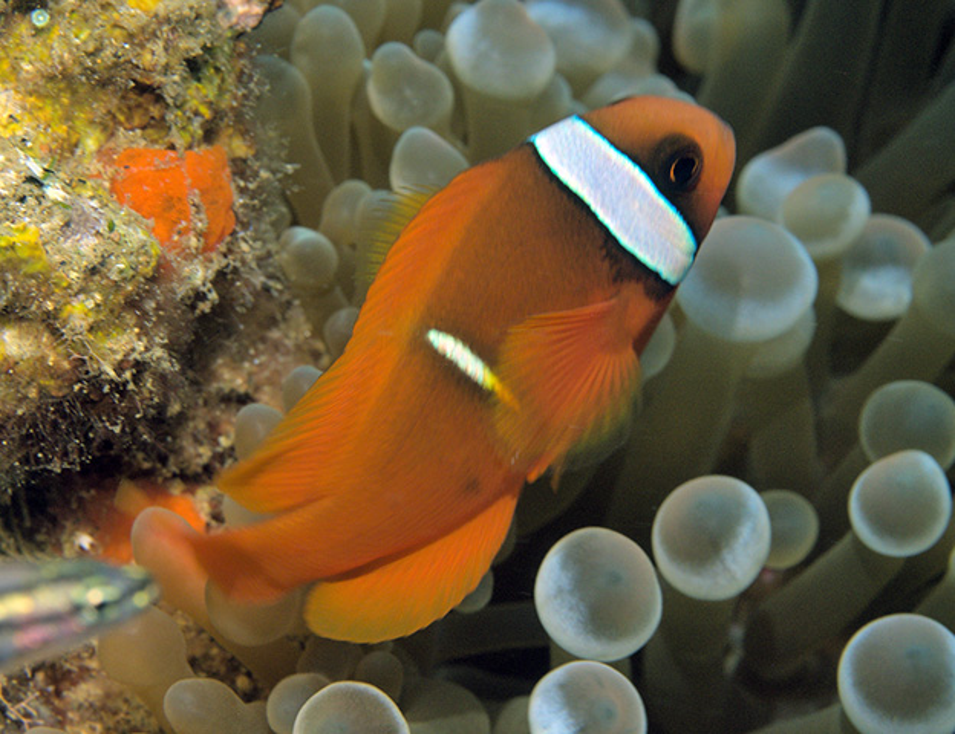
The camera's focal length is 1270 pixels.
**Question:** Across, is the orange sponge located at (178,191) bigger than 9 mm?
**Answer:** yes

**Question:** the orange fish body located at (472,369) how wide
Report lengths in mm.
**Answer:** 36 mm

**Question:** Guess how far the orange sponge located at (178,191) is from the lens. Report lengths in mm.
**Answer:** 189 mm

